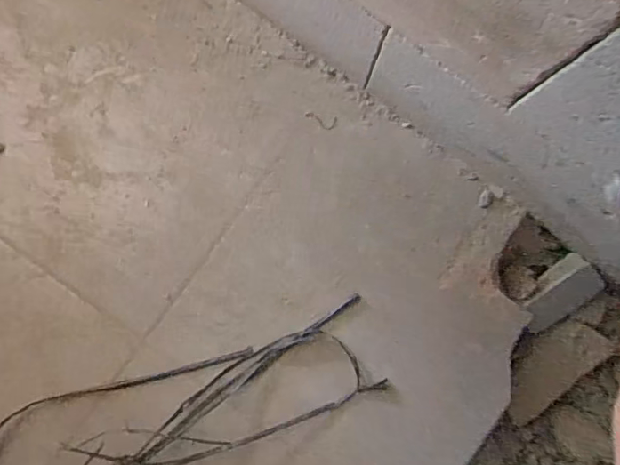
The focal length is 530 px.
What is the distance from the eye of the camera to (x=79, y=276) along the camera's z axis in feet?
2.094

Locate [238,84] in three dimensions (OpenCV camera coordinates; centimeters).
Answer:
(-8.7, -18.2, 65.5)

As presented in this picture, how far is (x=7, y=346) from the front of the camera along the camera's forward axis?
0.632 m

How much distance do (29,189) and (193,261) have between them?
21.5 centimetres

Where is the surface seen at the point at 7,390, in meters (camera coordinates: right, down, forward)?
(-0.359, 0.188, 0.627)

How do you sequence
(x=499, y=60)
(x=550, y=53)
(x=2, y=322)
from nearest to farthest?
1. (x=550, y=53)
2. (x=499, y=60)
3. (x=2, y=322)

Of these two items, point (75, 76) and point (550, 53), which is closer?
point (550, 53)

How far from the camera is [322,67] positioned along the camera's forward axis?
0.659 metres

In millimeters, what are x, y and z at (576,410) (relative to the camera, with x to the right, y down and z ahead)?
(360, 240, 724)

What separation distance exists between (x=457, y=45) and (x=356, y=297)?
316 mm

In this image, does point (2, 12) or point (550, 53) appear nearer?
point (550, 53)

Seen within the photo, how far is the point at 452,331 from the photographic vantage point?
25.88 inches

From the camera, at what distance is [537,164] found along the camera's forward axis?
1.727 feet

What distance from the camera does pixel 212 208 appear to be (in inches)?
25.52

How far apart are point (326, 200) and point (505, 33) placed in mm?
309

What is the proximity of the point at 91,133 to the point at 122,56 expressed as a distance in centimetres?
10.3

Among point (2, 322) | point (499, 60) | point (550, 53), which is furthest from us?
point (2, 322)

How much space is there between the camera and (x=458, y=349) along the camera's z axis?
0.661 metres

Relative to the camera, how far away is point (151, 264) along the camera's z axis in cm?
64.0

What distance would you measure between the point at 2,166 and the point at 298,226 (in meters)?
0.365

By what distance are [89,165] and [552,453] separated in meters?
0.759

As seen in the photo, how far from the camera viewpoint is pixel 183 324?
63.8cm

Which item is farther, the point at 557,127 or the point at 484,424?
the point at 484,424
